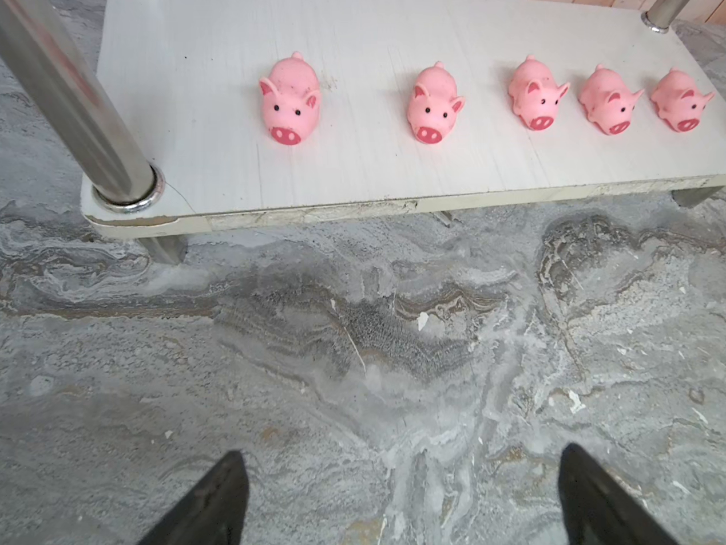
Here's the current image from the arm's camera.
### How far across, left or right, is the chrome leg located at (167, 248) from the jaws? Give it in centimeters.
Roughly 14.0 centimeters left for the chrome leg located at (167, 248).

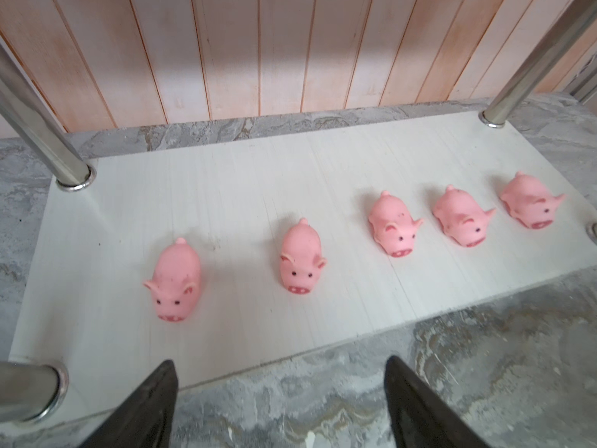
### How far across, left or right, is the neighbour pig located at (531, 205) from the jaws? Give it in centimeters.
Roughly 21.5 centimeters right for the neighbour pig located at (531, 205).

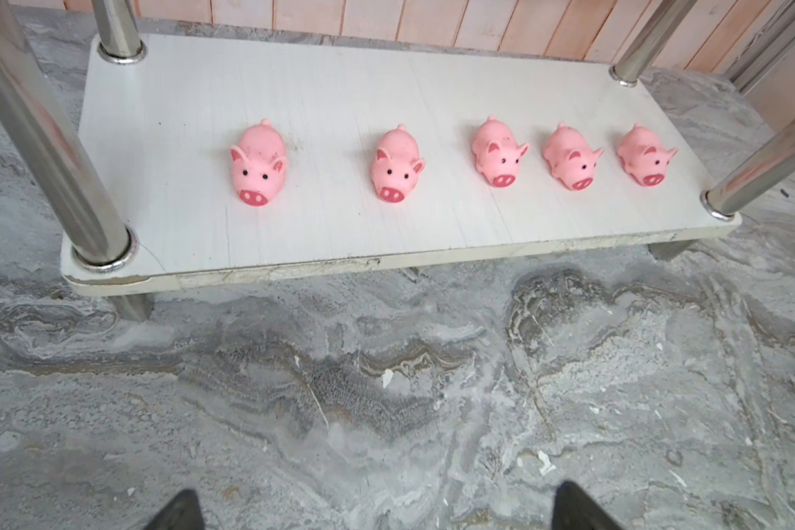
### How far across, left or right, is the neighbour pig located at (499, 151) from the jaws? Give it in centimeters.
Roughly 8.4 centimeters right for the neighbour pig located at (499, 151).

